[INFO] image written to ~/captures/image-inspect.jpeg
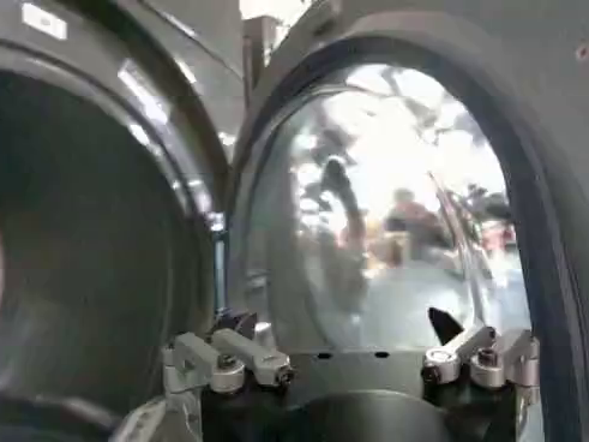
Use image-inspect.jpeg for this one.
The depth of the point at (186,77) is 0.493 metres.
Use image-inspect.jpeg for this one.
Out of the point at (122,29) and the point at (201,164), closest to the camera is the point at (122,29).
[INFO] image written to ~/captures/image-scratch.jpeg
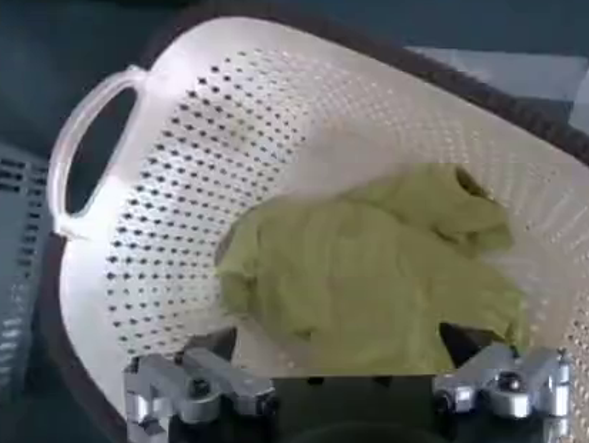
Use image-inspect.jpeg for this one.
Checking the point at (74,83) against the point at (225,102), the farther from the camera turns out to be the point at (225,102).
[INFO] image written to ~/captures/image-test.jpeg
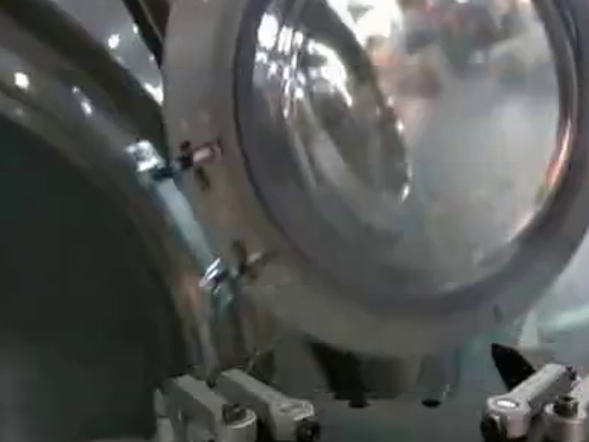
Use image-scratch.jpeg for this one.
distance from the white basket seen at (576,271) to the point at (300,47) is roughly 0.271 metres
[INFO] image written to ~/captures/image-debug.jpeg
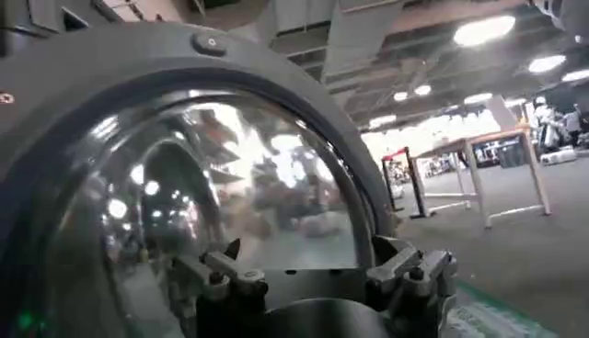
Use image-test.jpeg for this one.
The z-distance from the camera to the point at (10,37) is 0.391 metres.
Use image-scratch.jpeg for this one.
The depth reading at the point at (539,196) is 0.308 metres.
